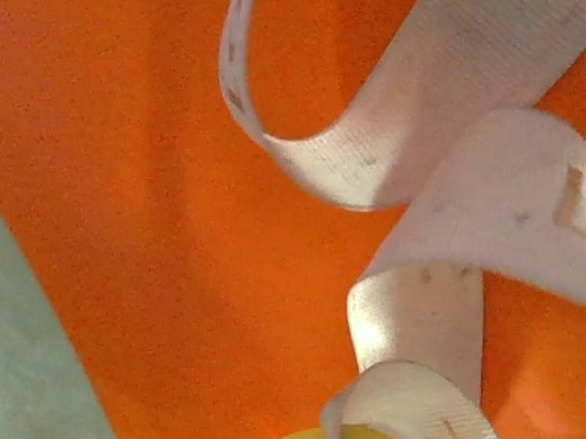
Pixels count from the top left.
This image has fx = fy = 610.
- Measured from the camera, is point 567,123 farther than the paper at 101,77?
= No.
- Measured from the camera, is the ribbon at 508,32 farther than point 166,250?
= No.
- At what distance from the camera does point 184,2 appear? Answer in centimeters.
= 12.7
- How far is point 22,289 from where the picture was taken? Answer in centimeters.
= 21.8
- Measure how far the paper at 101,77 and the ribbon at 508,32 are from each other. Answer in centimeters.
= 10.3
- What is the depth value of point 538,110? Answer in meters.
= 0.088
